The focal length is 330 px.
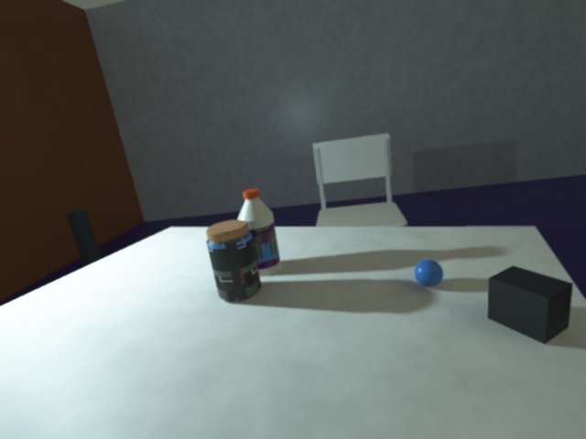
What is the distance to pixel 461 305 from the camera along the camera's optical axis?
1.532 ft

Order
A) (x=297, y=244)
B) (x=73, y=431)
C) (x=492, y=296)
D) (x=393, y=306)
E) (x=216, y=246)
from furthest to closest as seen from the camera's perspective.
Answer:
(x=297, y=244) > (x=216, y=246) > (x=393, y=306) > (x=492, y=296) > (x=73, y=431)

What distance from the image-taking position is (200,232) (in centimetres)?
100.3

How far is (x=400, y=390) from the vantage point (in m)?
0.344

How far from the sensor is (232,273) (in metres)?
0.547

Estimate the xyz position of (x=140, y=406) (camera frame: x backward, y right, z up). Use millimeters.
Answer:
(-374, -171, -210)

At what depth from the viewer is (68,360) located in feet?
1.562

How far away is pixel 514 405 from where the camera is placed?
30.9 centimetres

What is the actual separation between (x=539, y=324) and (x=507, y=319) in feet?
0.121

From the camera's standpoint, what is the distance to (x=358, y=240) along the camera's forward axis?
757 mm

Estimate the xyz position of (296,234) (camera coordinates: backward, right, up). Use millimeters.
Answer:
(-861, 8, -39)

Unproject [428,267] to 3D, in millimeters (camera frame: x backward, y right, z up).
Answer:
(-509, 206, -73)

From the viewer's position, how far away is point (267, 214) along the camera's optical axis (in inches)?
24.92

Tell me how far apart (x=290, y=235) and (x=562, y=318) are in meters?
0.576

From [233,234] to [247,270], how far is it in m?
0.068

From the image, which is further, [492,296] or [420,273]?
[420,273]

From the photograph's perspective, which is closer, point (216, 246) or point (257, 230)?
point (216, 246)

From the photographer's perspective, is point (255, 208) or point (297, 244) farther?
point (297, 244)

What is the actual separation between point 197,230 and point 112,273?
0.293 metres

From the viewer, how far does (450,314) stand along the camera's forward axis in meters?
0.453

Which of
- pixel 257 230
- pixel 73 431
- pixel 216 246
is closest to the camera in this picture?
pixel 73 431

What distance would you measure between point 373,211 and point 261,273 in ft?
4.146

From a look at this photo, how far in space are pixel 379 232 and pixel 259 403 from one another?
1.714 ft
